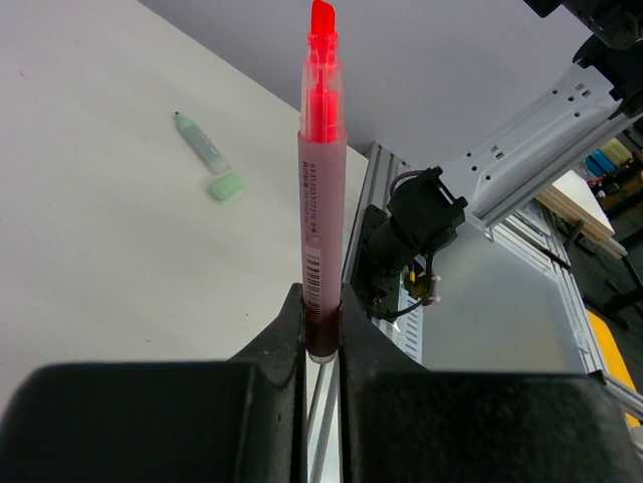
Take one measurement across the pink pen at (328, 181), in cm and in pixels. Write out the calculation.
Real size ≈ 1.0 cm
Edges: (299, 181), (345, 181)
Size in pixels = 345 - 299 = 46 px
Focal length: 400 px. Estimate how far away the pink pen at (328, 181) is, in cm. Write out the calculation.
Depth = focal length × real size / size in pixels = 400 × 1.0 / 46 = 8.7 cm
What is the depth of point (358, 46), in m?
0.669
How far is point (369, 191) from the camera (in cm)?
66.0
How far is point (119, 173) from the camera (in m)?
0.411
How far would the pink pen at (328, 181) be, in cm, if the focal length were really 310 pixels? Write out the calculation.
Depth = focal length × real size / size in pixels = 310 × 1.0 / 46 = 6.7 cm
